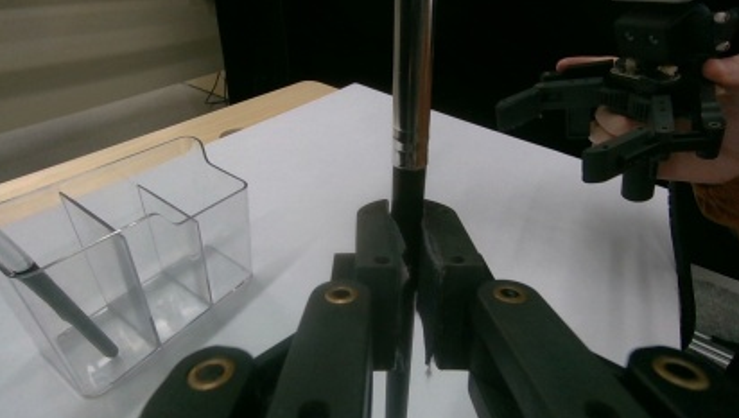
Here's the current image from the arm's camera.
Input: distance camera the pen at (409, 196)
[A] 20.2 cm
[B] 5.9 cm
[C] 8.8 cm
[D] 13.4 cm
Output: C
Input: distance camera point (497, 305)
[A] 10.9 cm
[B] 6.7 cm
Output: B
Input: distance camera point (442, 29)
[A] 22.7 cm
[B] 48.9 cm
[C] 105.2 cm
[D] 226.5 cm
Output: C
